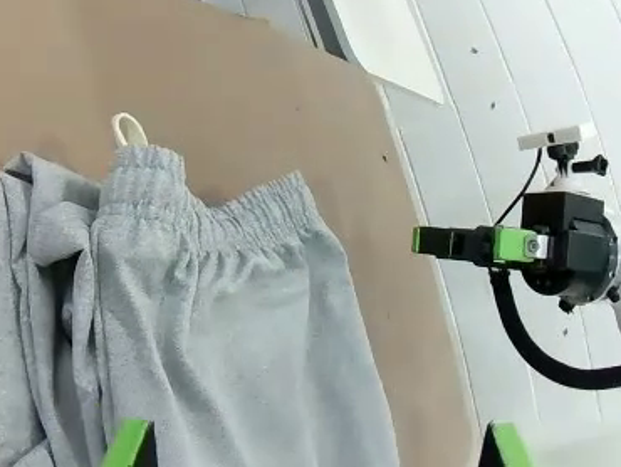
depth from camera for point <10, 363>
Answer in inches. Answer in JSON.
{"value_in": 10.0}
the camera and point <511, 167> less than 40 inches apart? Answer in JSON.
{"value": false}
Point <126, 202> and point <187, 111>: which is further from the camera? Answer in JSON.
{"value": "point <187, 111>"}
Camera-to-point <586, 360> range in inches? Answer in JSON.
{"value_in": 65.1}
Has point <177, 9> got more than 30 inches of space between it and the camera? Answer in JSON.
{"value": false}
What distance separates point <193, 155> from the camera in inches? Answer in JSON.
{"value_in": 16.9}
